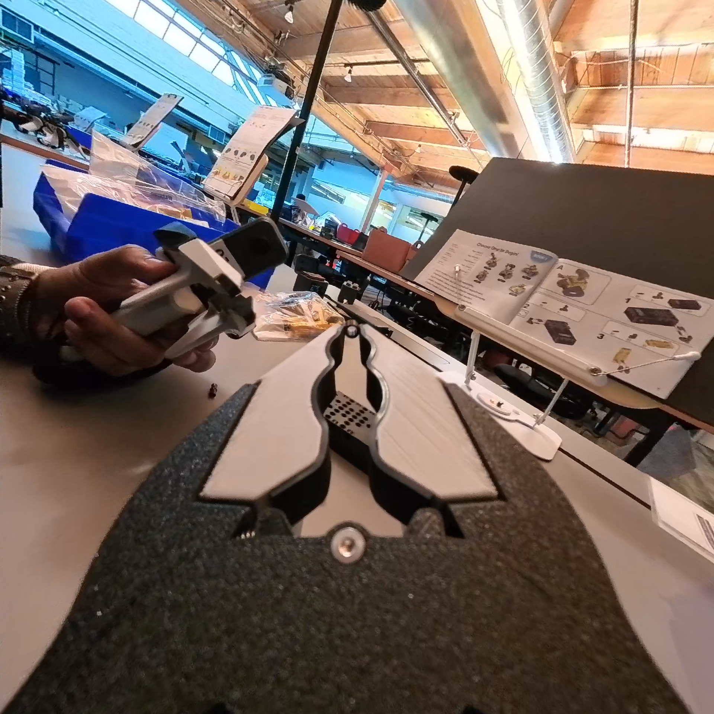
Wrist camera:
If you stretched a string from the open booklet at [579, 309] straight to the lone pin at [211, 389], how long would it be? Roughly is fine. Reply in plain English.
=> Roughly 18 inches.
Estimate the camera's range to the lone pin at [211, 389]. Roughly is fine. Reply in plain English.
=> I'd estimate 11 inches.
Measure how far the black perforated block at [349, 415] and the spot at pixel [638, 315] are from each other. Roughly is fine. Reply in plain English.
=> Roughly 15 inches.
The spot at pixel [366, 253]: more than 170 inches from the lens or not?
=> nope
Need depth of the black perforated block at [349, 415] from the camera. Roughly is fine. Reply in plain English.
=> Roughly 11 inches.
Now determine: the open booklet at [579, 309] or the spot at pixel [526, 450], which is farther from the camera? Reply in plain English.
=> The farther one is the open booklet at [579, 309].
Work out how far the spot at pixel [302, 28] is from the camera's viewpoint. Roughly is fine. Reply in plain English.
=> Somewhere near 182 inches.
